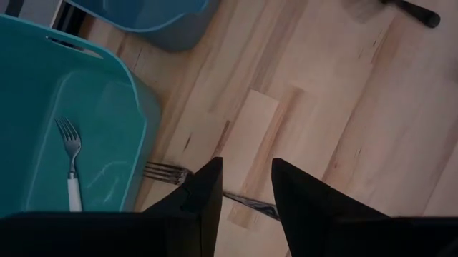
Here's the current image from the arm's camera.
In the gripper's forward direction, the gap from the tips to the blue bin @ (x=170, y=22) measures 11.5 cm.
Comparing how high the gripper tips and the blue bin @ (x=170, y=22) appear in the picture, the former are lower.
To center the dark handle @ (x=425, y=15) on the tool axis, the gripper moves 23.7 cm right and 9.4 cm up.
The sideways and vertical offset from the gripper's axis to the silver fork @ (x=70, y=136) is 23.1 cm left and 6.0 cm down.
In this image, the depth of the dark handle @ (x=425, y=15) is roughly 29.2 cm.
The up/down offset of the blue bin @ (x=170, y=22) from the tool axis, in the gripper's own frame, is 7.5 cm up.
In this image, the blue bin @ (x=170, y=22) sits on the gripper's left.
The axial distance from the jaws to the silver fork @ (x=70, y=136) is 19.7 cm.
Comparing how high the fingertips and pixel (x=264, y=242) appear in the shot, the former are higher.
